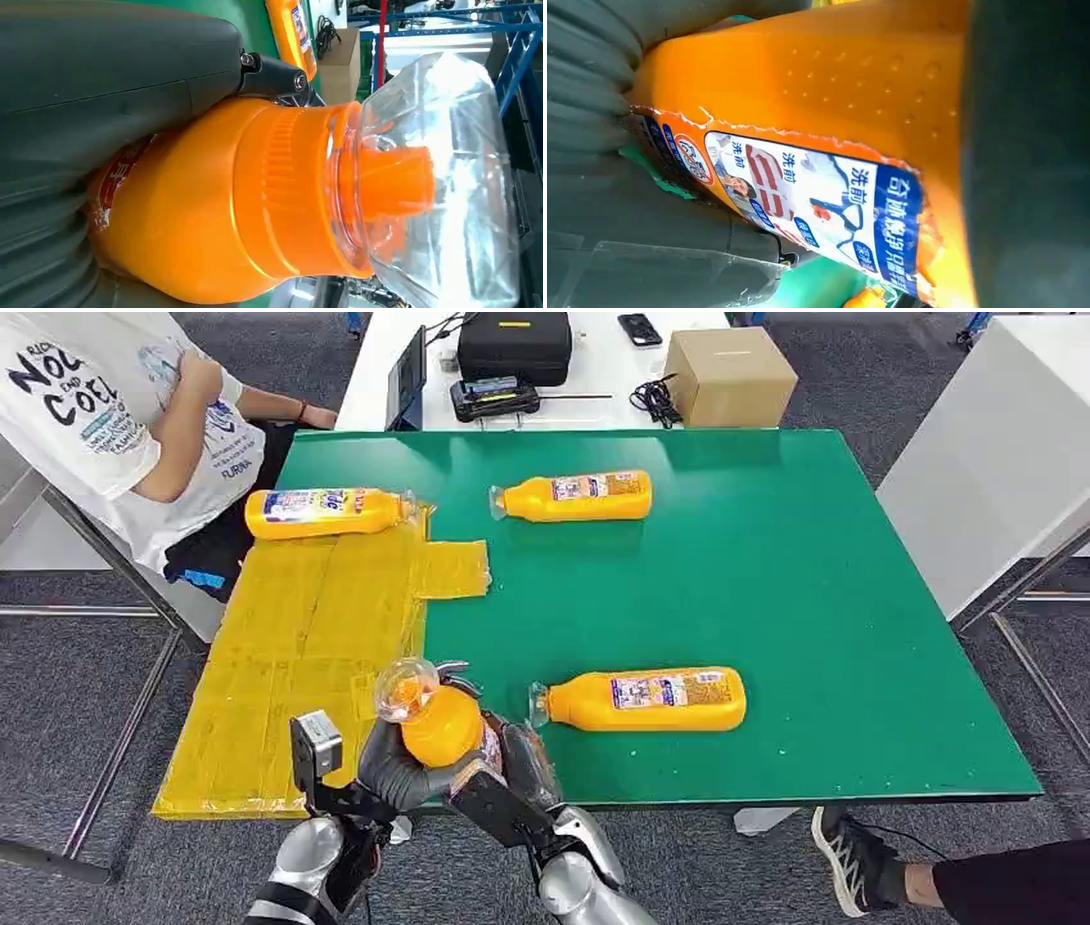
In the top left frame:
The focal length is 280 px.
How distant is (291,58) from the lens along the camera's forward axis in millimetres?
597

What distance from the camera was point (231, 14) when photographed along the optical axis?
1.515 ft
